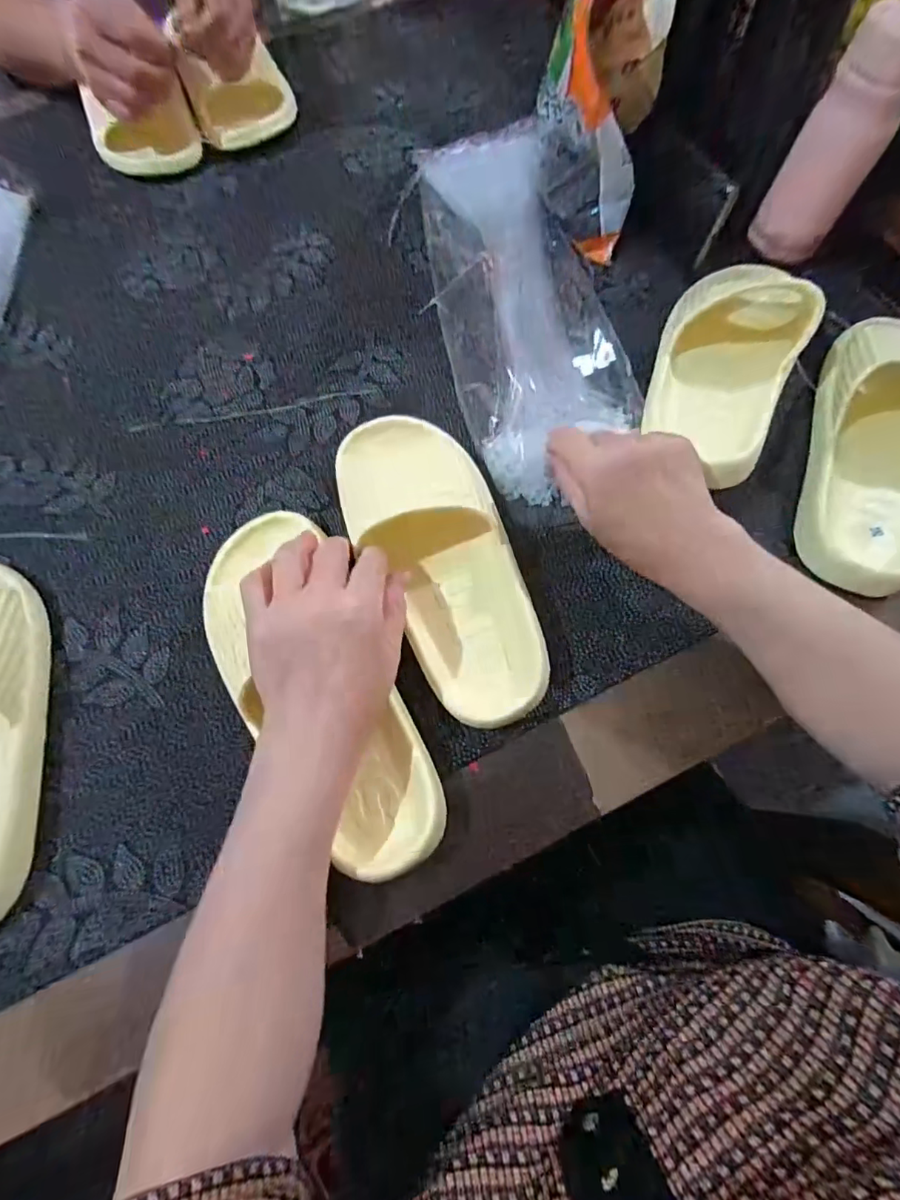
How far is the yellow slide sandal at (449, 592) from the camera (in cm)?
36.0
